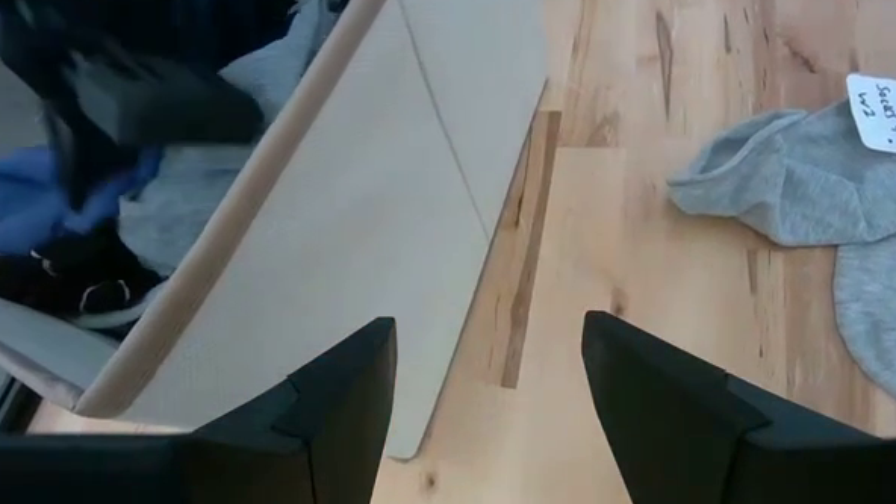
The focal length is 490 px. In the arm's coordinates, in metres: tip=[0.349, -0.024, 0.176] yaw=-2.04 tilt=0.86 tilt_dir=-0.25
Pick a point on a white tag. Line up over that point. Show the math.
White tag: at (875, 93)
Going straight down, the gripper lands at: (551, 443)
Offset right in the picture ≈ 0.199 m
Offset up in the picture ≈ 0.175 m
Picture right, in the arm's axes = (cos(yaw), sin(yaw)) = (cos(-2.04), sin(-2.04)) = (-0.452, -0.892)
Picture up, in the arm's axes = (-sin(yaw), cos(yaw)) = (0.892, -0.452)
Move = offset right × picture right + offset up × picture up = 0.199 × (-0.452, -0.892) + 0.175 × (0.892, -0.452) = (0.066, -0.257) m
Target = tip + move = (0.349, -0.024) + (0.066, -0.257) = (0.415, -0.281) m
Distance to move = √(0.066² + (-0.257)²) = 0.265 m
Lined up to begin with (within 0.02 m)? 0.265 ≥ 0.02, so no
